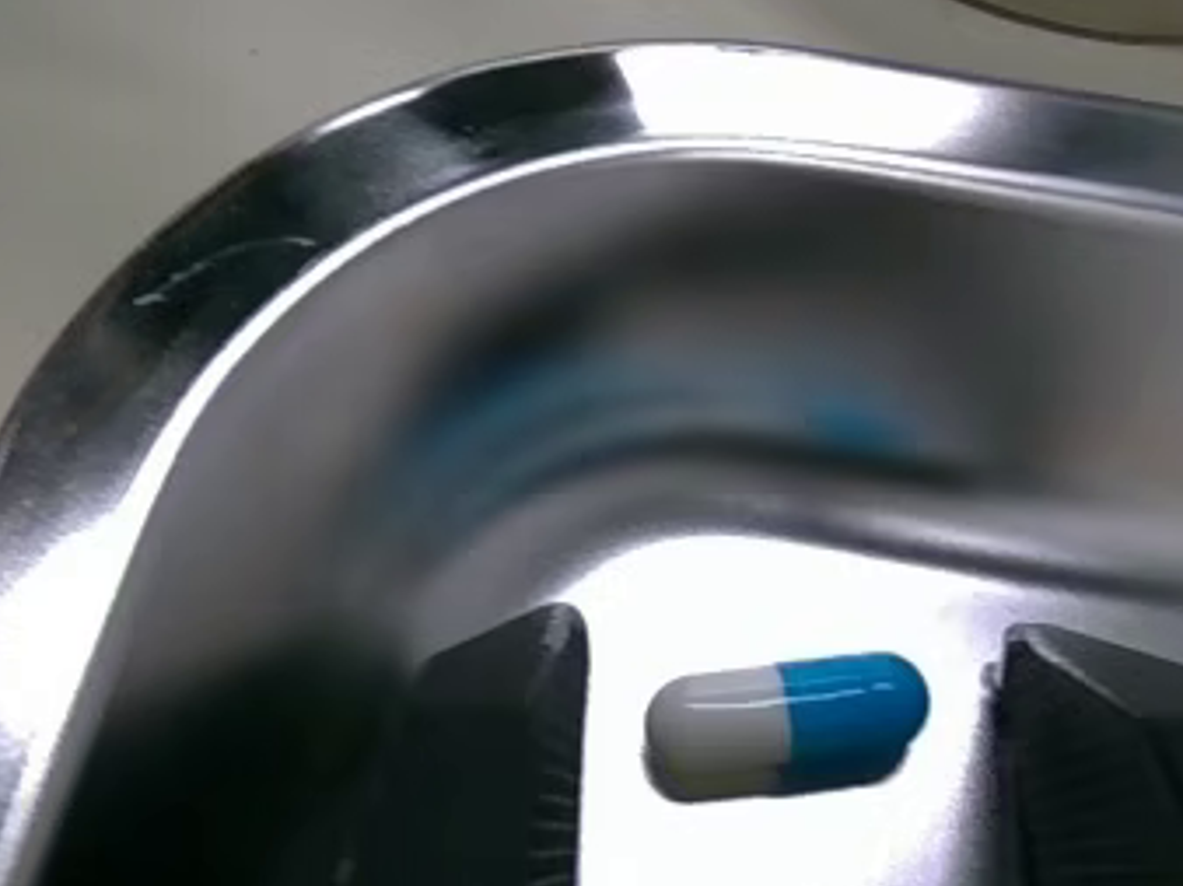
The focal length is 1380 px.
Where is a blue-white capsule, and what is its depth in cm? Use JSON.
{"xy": [789, 719], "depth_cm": 10.4}
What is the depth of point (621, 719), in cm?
10.6
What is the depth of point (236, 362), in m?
0.09
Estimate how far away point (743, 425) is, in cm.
11.1
